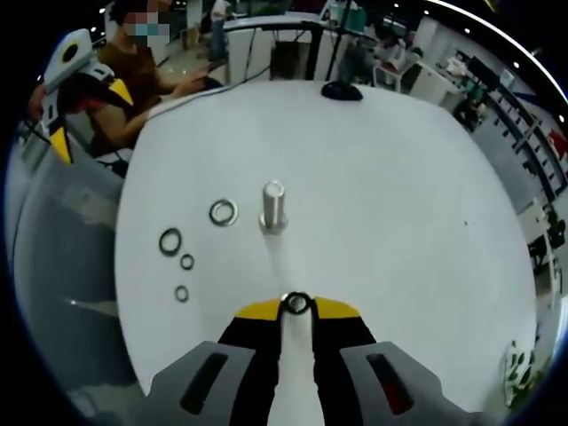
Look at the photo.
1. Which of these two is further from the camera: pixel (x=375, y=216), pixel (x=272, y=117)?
Pixel (x=272, y=117)
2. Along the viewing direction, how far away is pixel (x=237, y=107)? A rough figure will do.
~13 in
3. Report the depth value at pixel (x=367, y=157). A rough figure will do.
~11 in
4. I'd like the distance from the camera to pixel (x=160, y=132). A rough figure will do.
~11 in
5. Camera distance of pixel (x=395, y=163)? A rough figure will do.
~11 in
